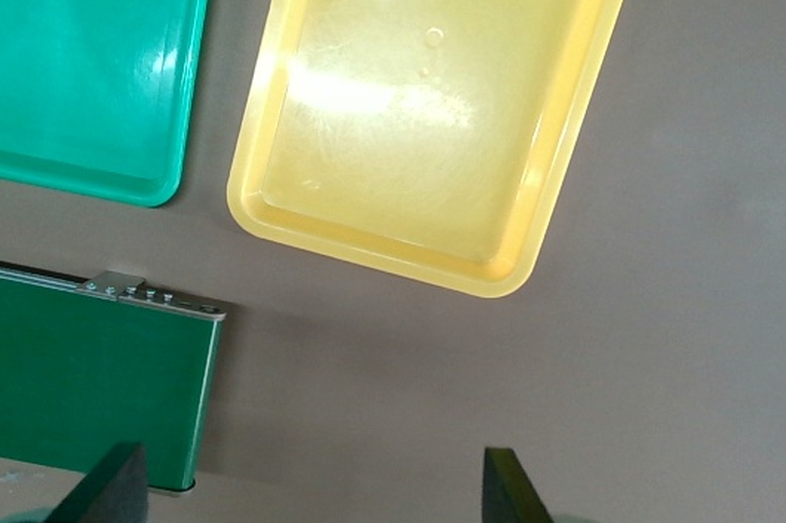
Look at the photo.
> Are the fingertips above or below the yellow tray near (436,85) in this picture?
Below
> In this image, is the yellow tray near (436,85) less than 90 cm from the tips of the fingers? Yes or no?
Yes
